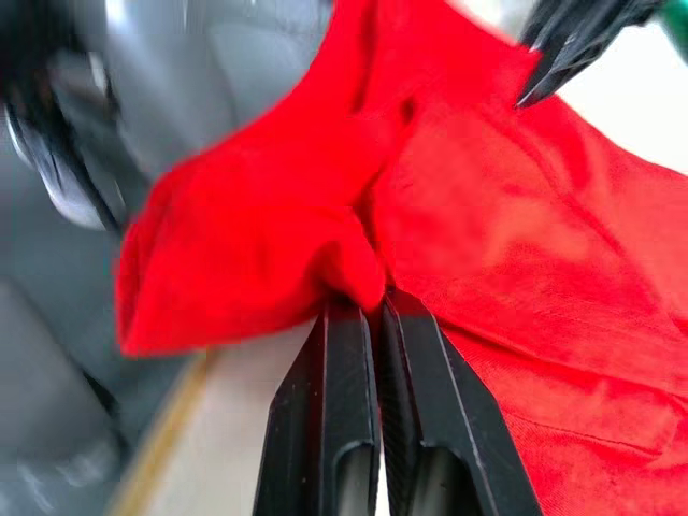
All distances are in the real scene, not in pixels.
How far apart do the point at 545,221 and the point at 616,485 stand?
7.5 centimetres

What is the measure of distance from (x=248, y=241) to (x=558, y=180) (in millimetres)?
114

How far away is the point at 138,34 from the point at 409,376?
1.030ft

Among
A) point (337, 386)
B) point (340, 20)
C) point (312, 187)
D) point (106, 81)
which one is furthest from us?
point (106, 81)

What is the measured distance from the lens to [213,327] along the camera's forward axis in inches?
3.35

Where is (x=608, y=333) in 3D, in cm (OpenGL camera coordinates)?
(7.6, -2.2, -11.9)

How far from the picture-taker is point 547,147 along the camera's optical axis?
0.15 meters

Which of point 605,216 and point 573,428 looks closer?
point 573,428

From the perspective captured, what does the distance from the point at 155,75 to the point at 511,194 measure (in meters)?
0.29

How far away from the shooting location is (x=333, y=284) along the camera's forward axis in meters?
0.08

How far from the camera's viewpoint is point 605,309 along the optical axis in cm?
12.3

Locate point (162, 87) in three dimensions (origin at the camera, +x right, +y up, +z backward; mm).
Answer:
(-137, 127, -316)

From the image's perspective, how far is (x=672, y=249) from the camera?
0.16 m

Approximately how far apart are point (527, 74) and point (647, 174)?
0.07 m

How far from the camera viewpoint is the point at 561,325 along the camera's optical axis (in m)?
0.12

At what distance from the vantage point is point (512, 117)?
0.468 feet

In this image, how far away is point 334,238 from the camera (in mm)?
80

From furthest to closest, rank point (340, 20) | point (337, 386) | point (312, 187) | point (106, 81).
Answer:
point (106, 81) > point (340, 20) > point (312, 187) > point (337, 386)

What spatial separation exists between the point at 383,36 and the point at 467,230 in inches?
2.60

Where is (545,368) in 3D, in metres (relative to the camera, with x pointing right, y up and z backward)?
(0.054, -0.030, -0.111)

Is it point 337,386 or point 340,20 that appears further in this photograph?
point 340,20

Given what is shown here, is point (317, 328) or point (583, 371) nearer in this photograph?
point (317, 328)

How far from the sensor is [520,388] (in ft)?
0.36
